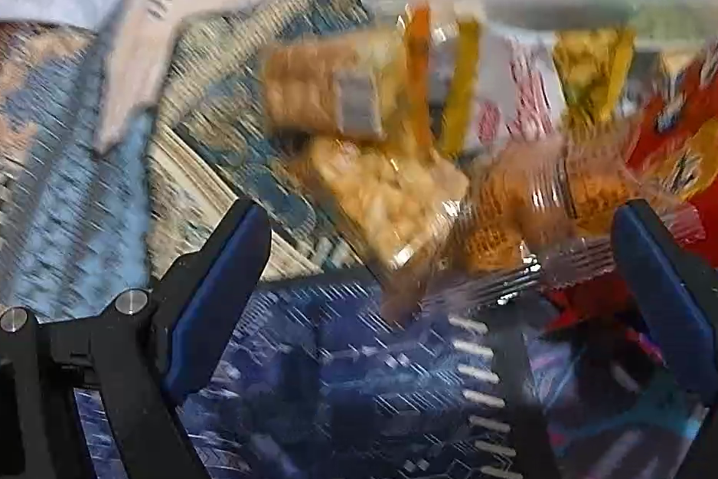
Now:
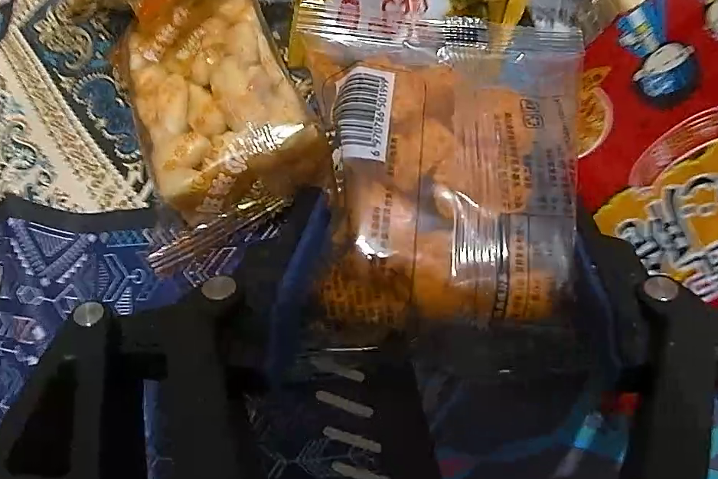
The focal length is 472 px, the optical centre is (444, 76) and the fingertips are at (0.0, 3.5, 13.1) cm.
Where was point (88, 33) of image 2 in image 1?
[239, 131]
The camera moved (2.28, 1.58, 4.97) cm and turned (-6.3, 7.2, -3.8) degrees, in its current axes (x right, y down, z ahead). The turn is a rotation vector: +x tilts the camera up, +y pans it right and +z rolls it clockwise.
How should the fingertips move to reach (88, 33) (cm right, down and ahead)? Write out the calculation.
Same point in image 1: (239, 131)
Lens distortion: too large to triangulate
Estimated depth ~ 15.7 cm
Right of the camera ~ -15.0 cm
Down from the camera ~ -1.8 cm
Offset = (right, down, depth) - fingertips = (-15.0, -1.8, 15.7) - (0.0, 3.5, 13.1) = (-15.0, -5.3, 2.6) cm
Is that point where the fingertips would close? no
